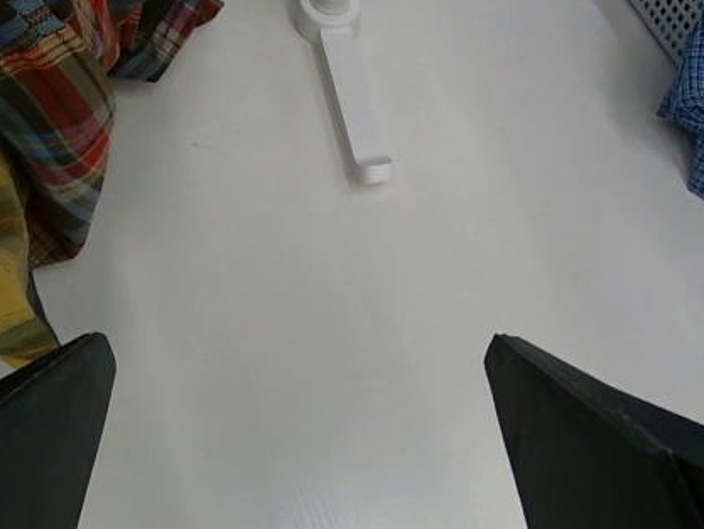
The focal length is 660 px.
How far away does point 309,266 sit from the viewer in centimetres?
50.6

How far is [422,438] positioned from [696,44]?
0.40 m

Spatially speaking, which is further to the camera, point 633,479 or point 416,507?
point 416,507

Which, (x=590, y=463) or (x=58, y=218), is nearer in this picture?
(x=590, y=463)

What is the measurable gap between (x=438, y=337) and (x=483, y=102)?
0.24 metres

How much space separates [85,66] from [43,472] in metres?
0.19

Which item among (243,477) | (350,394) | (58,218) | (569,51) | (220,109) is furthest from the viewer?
(569,51)

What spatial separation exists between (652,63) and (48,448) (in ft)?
2.35

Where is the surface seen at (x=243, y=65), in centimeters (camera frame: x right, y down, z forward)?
(-9.6, -17.6, 57.6)

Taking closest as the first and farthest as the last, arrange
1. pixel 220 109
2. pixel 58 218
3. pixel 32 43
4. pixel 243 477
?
pixel 32 43 → pixel 58 218 → pixel 243 477 → pixel 220 109

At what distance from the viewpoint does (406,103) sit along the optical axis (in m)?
0.59

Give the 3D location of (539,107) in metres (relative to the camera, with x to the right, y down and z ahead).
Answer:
(0.174, -0.147, 0.626)

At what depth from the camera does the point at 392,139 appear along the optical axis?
57.4 cm

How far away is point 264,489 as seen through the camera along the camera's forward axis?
430mm

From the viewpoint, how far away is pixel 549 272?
54.9 cm

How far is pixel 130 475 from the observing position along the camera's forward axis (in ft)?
1.36

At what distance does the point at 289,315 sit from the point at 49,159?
0.728 feet

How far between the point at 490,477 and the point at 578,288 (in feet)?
0.58

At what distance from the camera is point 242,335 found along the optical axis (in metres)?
0.47

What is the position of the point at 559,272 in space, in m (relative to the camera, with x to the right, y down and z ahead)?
(0.169, 0.007, 0.551)

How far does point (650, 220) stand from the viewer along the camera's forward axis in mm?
595

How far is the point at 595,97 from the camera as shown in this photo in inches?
25.48
